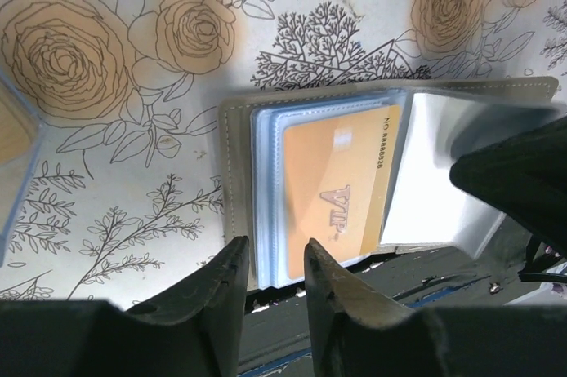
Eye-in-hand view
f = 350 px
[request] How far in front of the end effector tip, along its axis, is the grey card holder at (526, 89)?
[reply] approx. 7.1 cm
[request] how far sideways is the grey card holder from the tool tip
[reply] right: 12.4 cm
